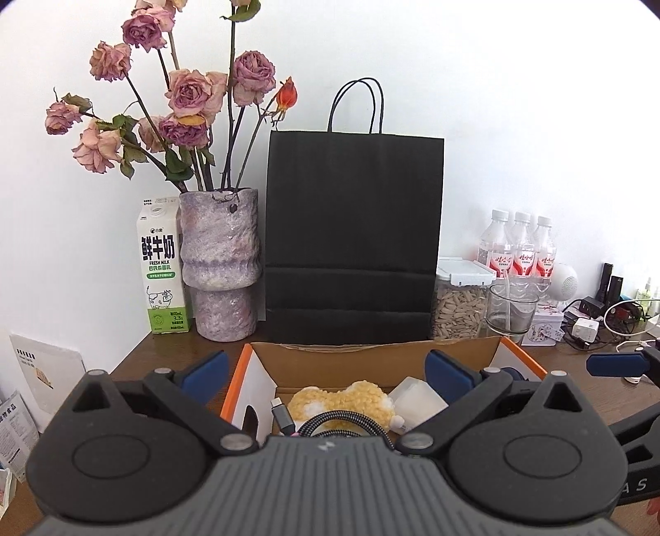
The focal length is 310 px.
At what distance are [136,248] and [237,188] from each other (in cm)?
30.2

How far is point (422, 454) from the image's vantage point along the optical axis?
0.06 meters

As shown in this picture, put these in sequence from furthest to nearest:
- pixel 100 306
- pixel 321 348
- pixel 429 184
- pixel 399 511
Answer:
pixel 100 306
pixel 429 184
pixel 321 348
pixel 399 511

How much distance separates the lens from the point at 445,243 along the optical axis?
54.9cm

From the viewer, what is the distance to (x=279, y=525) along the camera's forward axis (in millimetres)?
36

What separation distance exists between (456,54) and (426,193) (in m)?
0.33

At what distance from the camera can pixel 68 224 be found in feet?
1.70

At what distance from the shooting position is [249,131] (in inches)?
18.80

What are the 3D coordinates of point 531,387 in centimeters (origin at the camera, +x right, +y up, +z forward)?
(6.6, -3.7, 8.0)

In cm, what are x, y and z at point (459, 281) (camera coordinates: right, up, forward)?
(20.1, -0.8, 44.1)

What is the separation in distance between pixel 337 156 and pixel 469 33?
41.8cm

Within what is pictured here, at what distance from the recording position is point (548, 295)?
1.760 feet

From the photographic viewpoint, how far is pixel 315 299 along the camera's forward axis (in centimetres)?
45.7

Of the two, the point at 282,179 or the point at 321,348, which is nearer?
the point at 321,348

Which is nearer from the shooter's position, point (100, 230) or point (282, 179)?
point (282, 179)

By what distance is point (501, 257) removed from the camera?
0.49 m

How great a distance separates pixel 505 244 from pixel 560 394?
0.51 m

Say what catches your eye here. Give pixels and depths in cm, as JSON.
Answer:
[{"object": "plain white wall", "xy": [516, 103], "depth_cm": 46.4}, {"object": "white-and-green milk carton", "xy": [161, 268], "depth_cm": 45.4}]
